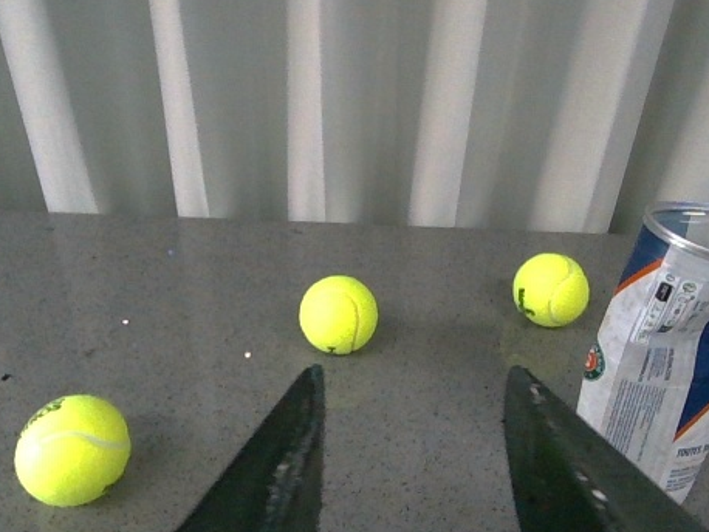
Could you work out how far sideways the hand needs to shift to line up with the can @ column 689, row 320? right by 16.5 cm
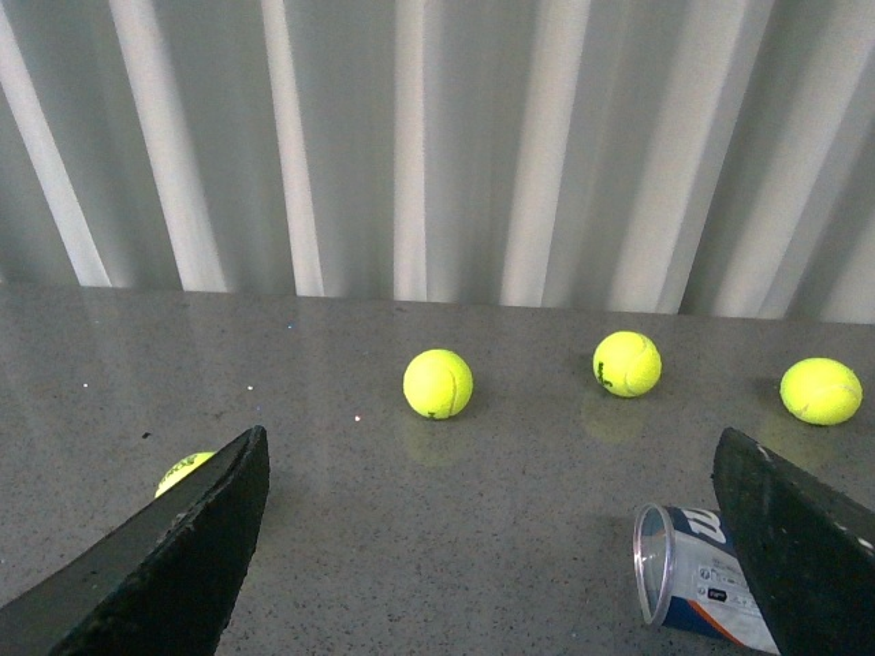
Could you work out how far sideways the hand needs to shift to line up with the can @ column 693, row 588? right by 14.7 cm
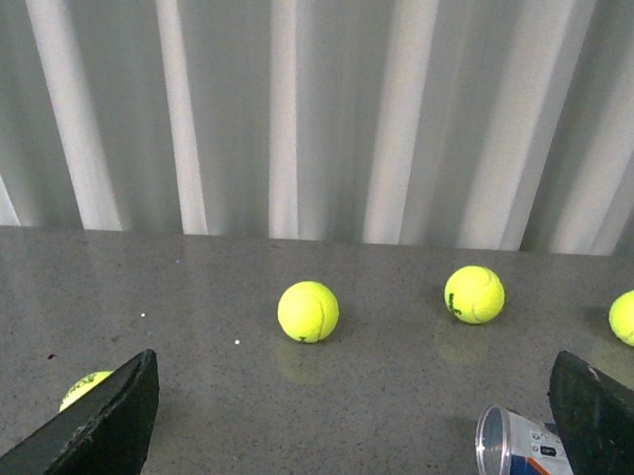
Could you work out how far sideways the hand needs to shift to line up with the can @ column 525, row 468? right by 14.8 cm
